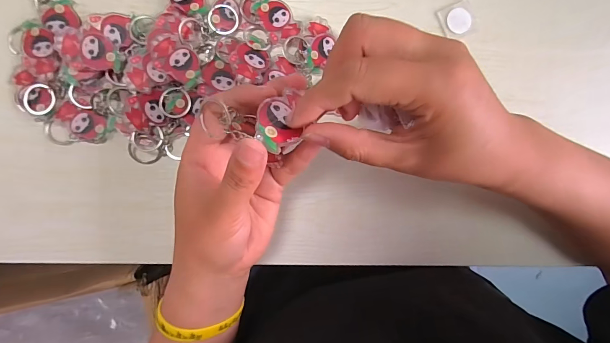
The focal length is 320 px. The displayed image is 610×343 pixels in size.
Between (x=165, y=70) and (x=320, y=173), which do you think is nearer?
(x=165, y=70)

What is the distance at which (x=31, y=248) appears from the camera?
30.2cm

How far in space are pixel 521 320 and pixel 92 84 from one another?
376mm

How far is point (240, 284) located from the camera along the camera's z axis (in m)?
0.246

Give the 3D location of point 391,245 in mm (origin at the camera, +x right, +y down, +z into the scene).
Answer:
(79, 68, 286)

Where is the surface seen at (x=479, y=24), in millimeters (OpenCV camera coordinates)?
(164, -137, 288)

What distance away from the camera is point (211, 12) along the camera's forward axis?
279mm

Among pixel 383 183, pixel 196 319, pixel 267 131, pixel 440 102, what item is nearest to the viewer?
pixel 440 102

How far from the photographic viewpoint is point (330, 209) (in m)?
0.297

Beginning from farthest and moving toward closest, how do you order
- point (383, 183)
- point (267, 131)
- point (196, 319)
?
point (383, 183) > point (196, 319) > point (267, 131)

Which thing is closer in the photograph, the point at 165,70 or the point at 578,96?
the point at 165,70

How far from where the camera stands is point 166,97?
0.267 m

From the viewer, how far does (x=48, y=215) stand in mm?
297

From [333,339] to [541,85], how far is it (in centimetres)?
30.2

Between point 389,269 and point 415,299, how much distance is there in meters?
0.036

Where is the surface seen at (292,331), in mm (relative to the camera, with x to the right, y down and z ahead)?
(-9, 129, 260)

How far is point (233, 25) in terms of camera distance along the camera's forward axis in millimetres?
280

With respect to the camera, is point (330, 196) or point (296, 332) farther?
point (330, 196)

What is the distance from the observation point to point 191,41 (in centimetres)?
27.7

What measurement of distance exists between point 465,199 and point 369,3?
19.8 cm

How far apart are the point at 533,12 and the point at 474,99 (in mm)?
231

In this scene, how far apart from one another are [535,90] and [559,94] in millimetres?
25

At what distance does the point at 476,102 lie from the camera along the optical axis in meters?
0.147
